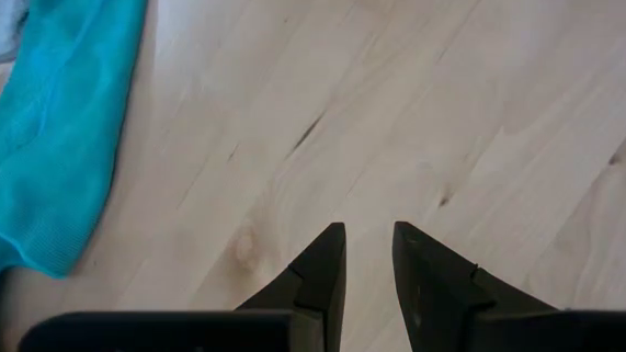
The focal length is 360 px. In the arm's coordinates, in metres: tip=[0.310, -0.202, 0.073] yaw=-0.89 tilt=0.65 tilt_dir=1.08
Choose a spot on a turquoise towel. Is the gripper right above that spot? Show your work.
Turquoise towel: pixel (54, 143)
Spot straight below the gripper: (394, 250)
Offset right in the picture: about -0.248 m
Offset up in the picture: about 0.082 m
Picture right, in the arm's axes = (cos(yaw), sin(yaw)) = (cos(-0.89), sin(-0.89)) = (0.629, -0.777)
Picture up, in the arm's axes = (-sin(yaw), cos(yaw)) = (0.777, 0.629)
Move = offset right * picture right + offset up * picture up = -0.248 * (0.629, -0.777) + 0.082 * (0.777, 0.629) = (-0.092, 0.244) m
Goal = tip + move = (0.310, -0.202) + (-0.092, 0.244) = (0.218, 0.042) m
Length of the move = sqrt((-0.092)^2 + 0.244^2) = 0.261 m
Lined up (within 0.02 m)? 0.261 >= 0.02, so no
